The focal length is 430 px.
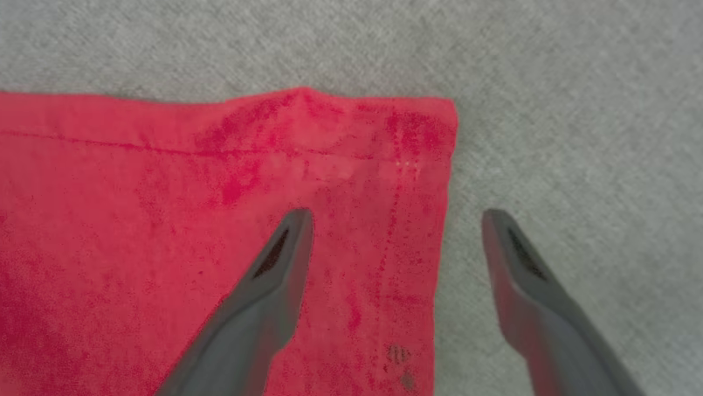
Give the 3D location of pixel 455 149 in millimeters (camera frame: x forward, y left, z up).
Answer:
(129, -32, 15)

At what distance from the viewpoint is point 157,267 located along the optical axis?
136 millimetres

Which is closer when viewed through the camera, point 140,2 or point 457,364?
point 140,2

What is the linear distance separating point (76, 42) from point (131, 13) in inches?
0.70

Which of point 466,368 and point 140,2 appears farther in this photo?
point 466,368

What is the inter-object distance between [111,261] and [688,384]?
20.6cm

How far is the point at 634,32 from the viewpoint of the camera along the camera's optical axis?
4.88 inches

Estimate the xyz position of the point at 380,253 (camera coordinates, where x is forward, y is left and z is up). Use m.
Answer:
(0.132, -0.009, -0.017)

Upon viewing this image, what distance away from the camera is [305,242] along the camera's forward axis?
10.1 cm

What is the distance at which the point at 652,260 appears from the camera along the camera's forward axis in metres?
0.137

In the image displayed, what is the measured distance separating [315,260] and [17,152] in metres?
0.092

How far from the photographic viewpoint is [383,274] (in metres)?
0.133

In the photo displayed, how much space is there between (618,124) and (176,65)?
0.135 m

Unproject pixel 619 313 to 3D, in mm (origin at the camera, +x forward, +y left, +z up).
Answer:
(140, -93, -40)

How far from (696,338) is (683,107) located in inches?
3.31

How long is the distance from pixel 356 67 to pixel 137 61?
0.062 meters

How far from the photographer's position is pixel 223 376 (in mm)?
67

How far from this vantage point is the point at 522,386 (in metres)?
0.145

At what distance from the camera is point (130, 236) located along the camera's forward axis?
135mm

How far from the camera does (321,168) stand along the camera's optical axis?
128mm
